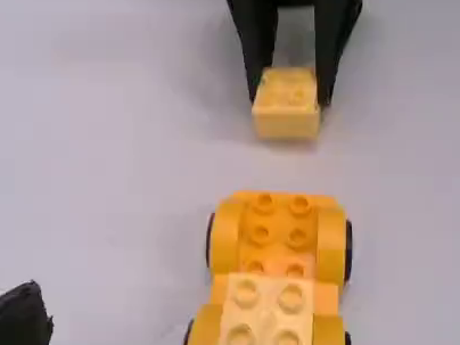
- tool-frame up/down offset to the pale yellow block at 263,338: 0.052 m down
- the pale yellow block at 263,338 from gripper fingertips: 0.063 m
